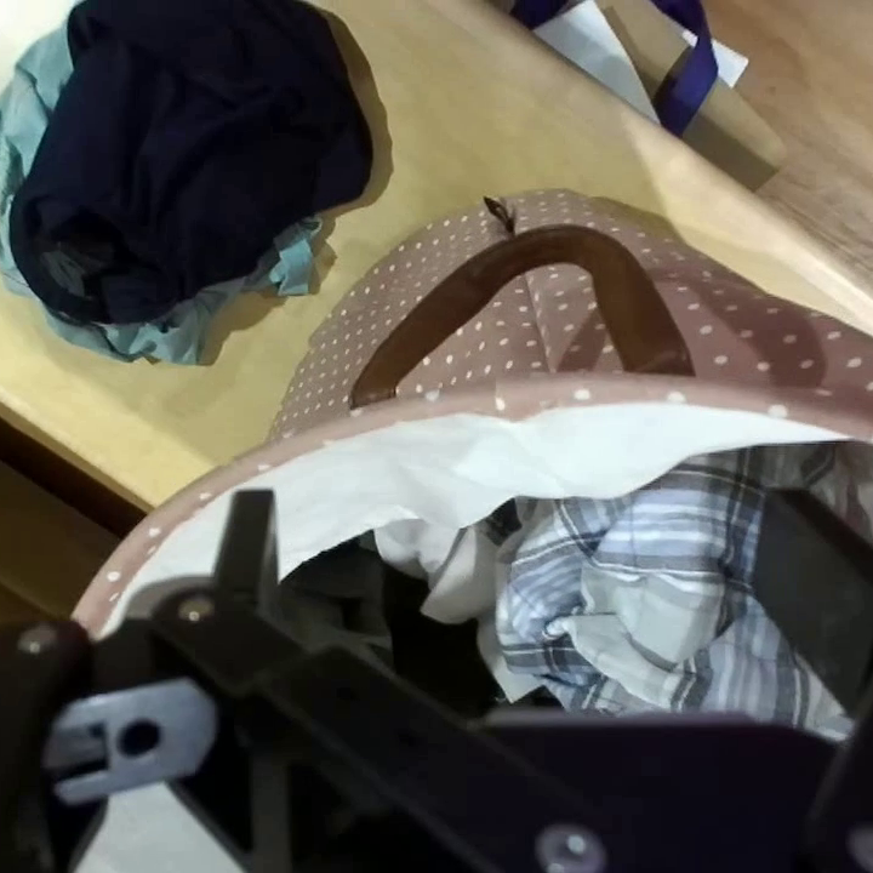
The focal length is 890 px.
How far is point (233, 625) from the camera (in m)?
0.113
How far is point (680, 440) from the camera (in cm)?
25.9
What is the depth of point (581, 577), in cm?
50.6
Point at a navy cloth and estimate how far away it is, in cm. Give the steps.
Position in the image: (206, 159)
Edge pixels: (34, 161), (370, 161)
Size in the image = 370 - 34 = 336 px
Physical size ≈ 22.5 cm
Distance = focal length × physical size / size in the image = 890 × 22.5 / 336 = 59.6 cm
